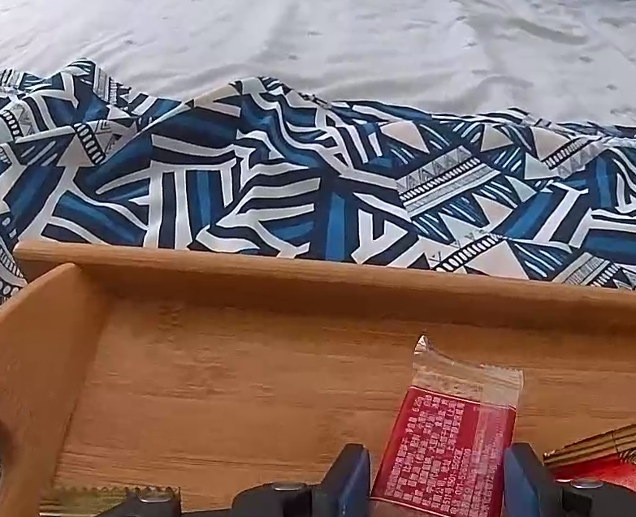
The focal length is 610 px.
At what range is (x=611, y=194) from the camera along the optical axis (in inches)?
12.80

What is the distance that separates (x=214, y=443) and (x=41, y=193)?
17.3 cm

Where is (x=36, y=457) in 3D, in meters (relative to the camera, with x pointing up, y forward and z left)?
(-0.055, 0.158, 0.085)

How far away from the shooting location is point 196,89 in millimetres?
397

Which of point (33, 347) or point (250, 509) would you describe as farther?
point (33, 347)

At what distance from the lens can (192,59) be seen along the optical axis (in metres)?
0.456

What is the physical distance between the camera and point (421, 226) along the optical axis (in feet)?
0.942

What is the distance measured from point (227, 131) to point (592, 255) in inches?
7.89

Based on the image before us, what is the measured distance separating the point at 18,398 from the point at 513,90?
0.407 metres

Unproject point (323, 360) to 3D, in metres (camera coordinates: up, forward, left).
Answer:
(-0.034, 0.202, -0.002)

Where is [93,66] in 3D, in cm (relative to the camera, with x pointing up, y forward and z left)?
(13.1, 38.2, 15.8)

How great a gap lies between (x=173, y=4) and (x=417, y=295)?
0.516 meters

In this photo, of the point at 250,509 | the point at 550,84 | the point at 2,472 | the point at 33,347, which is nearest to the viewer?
the point at 250,509

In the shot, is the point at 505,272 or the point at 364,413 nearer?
the point at 364,413

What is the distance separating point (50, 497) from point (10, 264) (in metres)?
0.117

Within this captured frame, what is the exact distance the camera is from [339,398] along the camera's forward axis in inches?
7.51

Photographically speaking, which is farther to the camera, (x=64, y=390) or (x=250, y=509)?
(x=64, y=390)

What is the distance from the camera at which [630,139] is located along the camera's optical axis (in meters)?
0.399

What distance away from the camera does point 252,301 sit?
0.216 meters

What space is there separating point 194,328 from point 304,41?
1.197 feet

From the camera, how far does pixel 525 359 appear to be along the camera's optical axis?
0.683 feet

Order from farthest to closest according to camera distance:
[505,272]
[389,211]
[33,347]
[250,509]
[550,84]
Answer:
[550,84] → [389,211] → [505,272] → [33,347] → [250,509]

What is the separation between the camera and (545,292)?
217mm
